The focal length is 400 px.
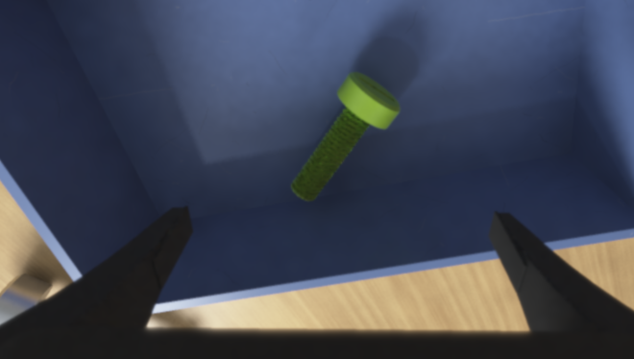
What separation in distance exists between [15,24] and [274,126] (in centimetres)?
8.6

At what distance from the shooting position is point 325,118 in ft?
0.532

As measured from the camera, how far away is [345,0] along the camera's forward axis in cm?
14.0

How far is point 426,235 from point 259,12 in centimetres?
9.9

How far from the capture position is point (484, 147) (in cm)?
16.5

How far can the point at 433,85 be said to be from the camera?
0.153m

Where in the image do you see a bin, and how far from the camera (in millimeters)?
[259, 68], 154 millimeters

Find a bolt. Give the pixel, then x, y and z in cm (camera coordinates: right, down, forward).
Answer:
(346,131), at (1.1, -1.7, 14.7)

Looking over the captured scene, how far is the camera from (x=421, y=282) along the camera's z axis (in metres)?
0.209

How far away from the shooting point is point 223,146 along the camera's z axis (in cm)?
17.1

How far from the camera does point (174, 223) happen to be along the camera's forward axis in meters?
0.106

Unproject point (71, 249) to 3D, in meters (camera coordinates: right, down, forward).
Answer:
(-0.078, 0.022, 0.137)

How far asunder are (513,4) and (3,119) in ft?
0.540

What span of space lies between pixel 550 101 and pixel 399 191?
2.78 inches

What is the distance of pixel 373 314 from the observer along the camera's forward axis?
8.77 inches

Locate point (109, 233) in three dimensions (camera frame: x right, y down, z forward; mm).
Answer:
(-76, 20, 156)
